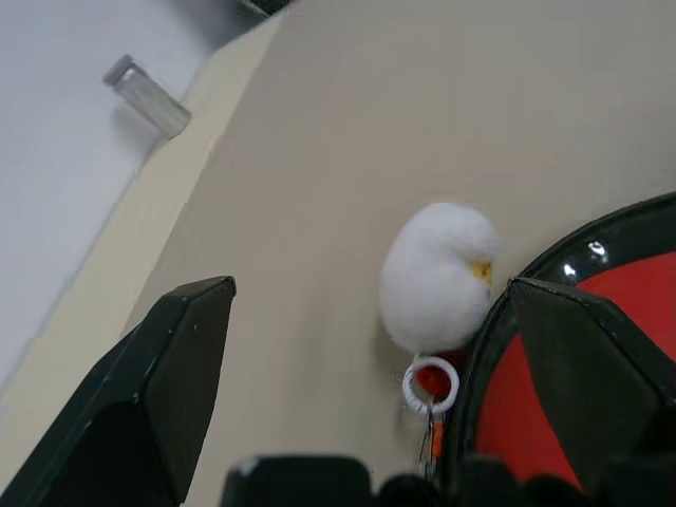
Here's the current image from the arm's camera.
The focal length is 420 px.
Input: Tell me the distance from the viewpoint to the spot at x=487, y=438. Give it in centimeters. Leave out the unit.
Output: 15.2
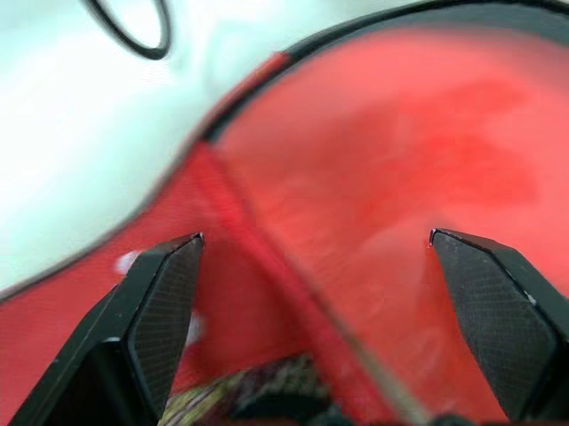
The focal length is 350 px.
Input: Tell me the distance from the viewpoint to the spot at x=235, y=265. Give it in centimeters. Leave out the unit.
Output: 10.9
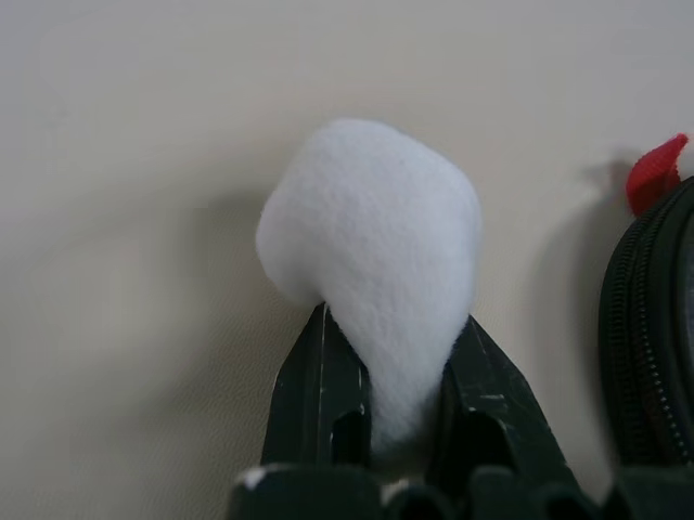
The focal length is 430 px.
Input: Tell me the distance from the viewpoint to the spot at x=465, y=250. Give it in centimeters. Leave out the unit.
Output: 6.8
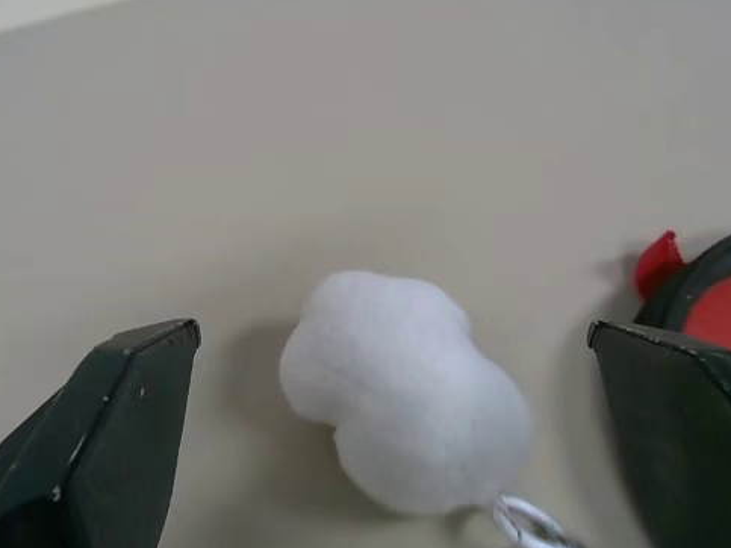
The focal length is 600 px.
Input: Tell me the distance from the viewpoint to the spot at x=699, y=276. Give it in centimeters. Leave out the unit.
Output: 16.0
